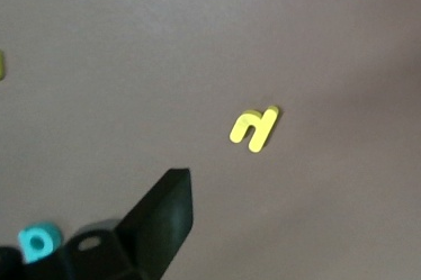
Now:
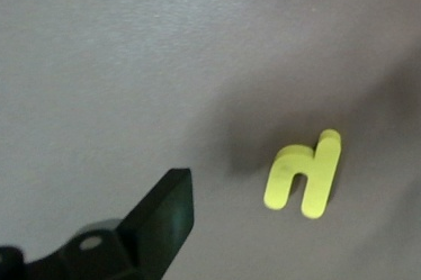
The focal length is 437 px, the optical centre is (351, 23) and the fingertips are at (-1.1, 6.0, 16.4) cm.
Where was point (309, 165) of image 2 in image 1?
[257, 122]
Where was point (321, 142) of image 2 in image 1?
[267, 111]
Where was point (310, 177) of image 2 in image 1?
[257, 128]
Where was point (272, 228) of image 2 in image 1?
[231, 154]
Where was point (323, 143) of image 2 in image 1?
[268, 112]
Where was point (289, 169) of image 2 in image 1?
[247, 122]
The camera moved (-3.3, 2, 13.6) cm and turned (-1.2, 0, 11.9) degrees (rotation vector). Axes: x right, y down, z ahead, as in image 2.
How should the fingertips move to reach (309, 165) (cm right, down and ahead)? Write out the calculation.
In image 1: (257, 122)
Lens distortion: small
Without the rotation = (257, 122) rotated by (1.2, 0, -11.9) degrees = (279, 130)
Disparity in y = 130 − 165 = -35 px
Pixels from centre = 130 − 23 = 107 px
Depth = (focal length × move down − pixels from centre × move ahead) ÷ disparity = (437 × 2 − 107 × 13.6) ÷ (-35) = (874 − 1455.2) ÷ (-35) = -581.2 ÷ (-35) = 16.6 cm
Right of the camera = (x − centre x) × depth ÷ focal length = (309 − 351) × 16.6 ÷ 437 = -1.6 cm
Down from the camera = (y − centre y) × depth ÷ focal length = (165 − 23) × 16.6 ÷ 437 = 5.4 cm
From the fingertips = (right, down, depth) − fingertips = (-1.6, 5.4, 16.6) − (-1.1, 6.0, 16.4) = (-0.5, -0.6, 0.2) cm
Between the fingers? yes
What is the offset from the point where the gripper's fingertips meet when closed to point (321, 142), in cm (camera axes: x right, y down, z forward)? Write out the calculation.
In image 1: (267, 111)
Lens distortion: small
Without the rotation = (267, 111) rotated by (1.2, 0, -11.9) degrees = (286, 117)
Disparity in x = 286 − 321 = -35 px
Pixels from centre = 286 − 351 = -65 px
Depth = (focal length × move right − pixels from centre × move ahead) ÷ disparity = (437 × (-3.3) − (-65) × 13.6) ÷ (-35) = (-1442.1 − (-884)) ÷ (-35) = -558.1 ÷ (-35) = 15.9 cm
Right of the camera = (x − centre x) × depth ÷ focal length = (321 − 351) × 15.9 ÷ 437 = -1.1 cm
Down from the camera = (y − centre y) × depth ÷ focal length = (142 − 23) × 15.9 ÷ 437 = 4.3 cm
From the fingertips = (right, down, depth) − fingertips = (-1.1, 4.3, 15.9) − (-1.1, 6.0, 16.4) = (0.0, -1.7, -0.5) cm
Between the fingers? maybe
